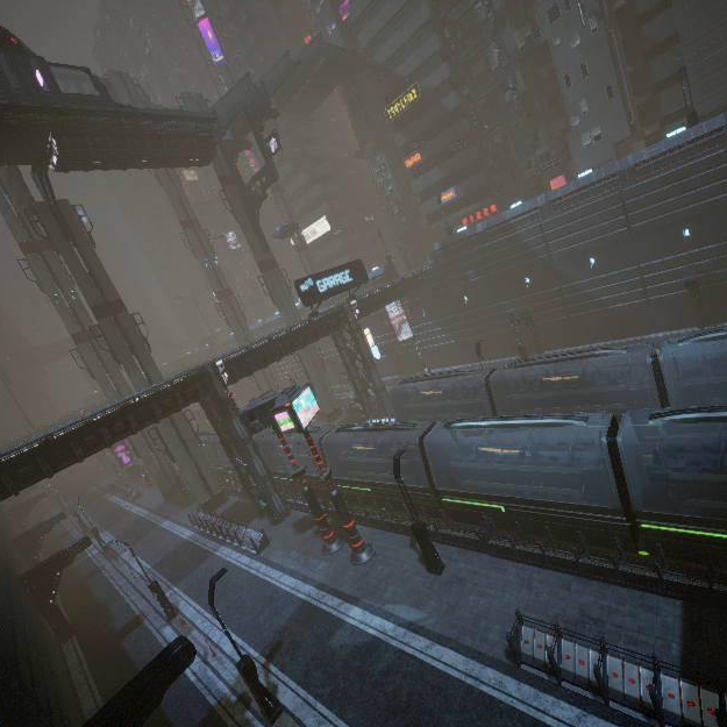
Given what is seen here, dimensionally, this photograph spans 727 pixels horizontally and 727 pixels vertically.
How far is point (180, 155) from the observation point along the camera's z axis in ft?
99.1

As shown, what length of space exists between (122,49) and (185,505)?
9741 cm

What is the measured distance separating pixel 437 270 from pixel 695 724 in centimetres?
3687

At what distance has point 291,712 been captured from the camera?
13307mm

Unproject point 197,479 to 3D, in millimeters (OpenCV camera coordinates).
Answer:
(-14109, 9878, 31743)

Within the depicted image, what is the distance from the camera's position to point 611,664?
10.3 m

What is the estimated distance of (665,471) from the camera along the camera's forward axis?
12468mm

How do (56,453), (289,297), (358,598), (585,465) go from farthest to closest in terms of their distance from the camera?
(289,297) → (56,453) → (358,598) → (585,465)

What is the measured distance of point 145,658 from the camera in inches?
737

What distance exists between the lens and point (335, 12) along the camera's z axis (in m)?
47.9

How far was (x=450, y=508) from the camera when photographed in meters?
18.8

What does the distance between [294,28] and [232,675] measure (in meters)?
83.6

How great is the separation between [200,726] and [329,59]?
5737cm

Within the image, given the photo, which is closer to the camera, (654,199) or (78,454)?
(78,454)

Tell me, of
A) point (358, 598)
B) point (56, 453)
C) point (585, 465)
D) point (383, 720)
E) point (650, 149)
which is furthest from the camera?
point (650, 149)

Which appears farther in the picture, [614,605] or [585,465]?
[585,465]

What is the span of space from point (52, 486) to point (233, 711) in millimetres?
84529

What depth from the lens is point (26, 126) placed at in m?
22.7

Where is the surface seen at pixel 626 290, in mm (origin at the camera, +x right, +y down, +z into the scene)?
(21853, -6088, 30732)

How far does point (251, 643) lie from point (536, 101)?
5530cm

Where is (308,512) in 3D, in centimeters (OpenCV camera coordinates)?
(-375, 1026, 2569)

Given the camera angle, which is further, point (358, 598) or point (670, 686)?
point (358, 598)

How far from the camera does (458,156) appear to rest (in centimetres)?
4365
